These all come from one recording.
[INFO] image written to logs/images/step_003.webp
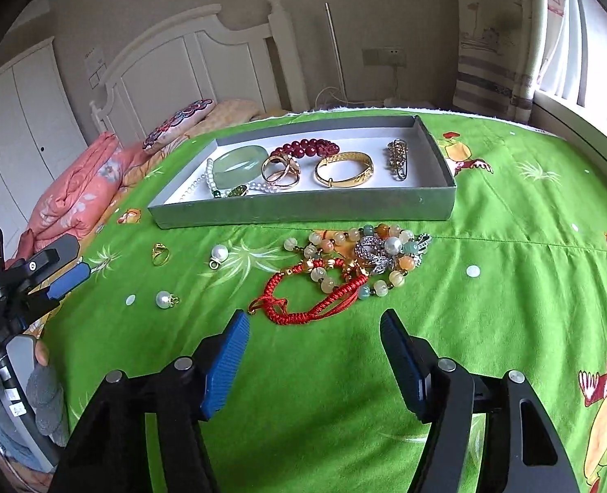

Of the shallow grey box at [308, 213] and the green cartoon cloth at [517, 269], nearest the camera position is the green cartoon cloth.
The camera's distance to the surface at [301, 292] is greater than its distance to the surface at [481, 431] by 3.4 inches.
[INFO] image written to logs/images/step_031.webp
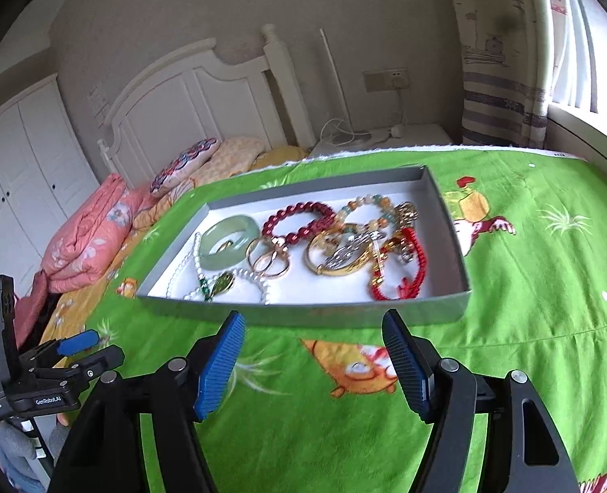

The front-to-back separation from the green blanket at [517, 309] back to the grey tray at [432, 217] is 3.3 inches.
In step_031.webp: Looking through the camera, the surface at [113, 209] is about 36.2 inches away.
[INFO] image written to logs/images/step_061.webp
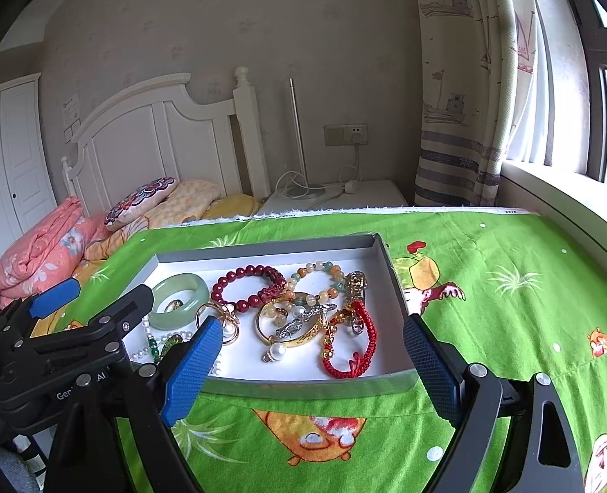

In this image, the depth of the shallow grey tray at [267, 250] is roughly 11.5 inches.
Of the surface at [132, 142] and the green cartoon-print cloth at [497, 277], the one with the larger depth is the surface at [132, 142].
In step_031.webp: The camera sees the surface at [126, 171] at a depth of 56.5 inches.
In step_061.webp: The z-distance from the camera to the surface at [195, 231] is 16.8 inches.
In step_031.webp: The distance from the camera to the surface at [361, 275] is 7.5 inches.
